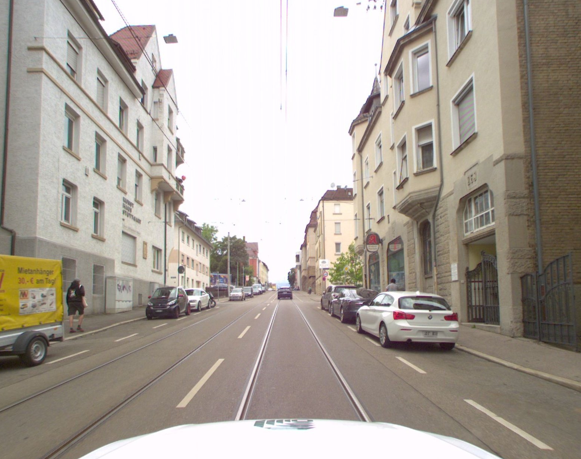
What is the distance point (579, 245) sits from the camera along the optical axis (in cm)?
991

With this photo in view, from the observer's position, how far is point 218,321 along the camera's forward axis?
586 inches

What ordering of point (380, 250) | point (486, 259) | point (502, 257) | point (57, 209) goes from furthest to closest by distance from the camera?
point (380, 250) → point (57, 209) → point (486, 259) → point (502, 257)

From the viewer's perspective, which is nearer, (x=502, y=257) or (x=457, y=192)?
(x=502, y=257)

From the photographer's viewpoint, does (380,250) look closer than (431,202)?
No

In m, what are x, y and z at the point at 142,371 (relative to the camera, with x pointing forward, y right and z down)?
(6.19, -2.70, 2.54)

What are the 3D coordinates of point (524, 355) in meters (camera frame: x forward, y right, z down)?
(7.45, 4.89, 2.63)

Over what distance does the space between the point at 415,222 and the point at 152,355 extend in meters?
13.1

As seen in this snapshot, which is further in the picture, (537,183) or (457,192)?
(457,192)

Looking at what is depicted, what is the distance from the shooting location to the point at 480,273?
12.6 meters

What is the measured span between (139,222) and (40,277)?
622 inches

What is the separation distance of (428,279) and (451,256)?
2.95m

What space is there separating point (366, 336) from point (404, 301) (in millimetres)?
2025

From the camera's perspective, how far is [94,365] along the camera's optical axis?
21.6 feet

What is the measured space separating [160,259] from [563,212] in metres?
23.6

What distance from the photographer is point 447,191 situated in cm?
1383

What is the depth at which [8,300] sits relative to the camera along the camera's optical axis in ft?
21.2

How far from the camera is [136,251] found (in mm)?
21829

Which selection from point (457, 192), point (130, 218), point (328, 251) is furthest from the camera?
point (328, 251)

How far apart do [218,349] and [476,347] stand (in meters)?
6.26

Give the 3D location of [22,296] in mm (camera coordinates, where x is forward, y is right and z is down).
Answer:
(6831, -5284, 1307)

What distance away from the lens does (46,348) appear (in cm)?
703

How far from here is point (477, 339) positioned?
376 inches
